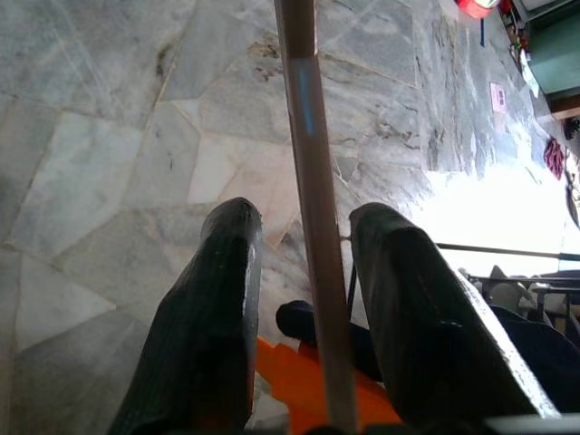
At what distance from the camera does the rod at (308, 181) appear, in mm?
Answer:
~93 millimeters
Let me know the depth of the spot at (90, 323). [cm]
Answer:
~70.1 centimeters
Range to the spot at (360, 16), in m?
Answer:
~1.179 meters
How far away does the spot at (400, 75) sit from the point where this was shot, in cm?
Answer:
~128.3 centimeters
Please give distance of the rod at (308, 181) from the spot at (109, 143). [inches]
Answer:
~29.4 inches
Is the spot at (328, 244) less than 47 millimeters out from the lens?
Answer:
No
